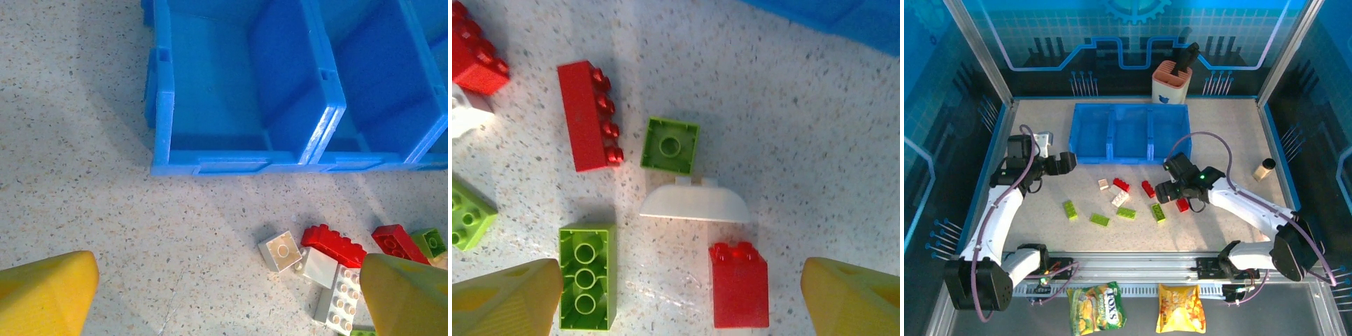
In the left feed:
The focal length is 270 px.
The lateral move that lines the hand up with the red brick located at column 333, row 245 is 11.3 centimeters right.
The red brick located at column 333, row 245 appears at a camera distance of 29.1 centimeters.
